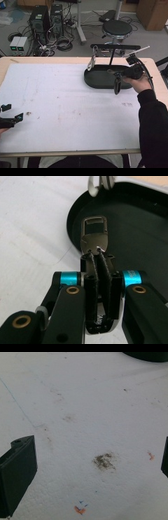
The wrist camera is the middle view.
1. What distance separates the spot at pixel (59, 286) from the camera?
roughly 8.7cm
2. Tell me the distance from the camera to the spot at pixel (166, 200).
roughly 24.9cm
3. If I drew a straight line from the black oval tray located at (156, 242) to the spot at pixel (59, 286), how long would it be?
roughly 21.0cm
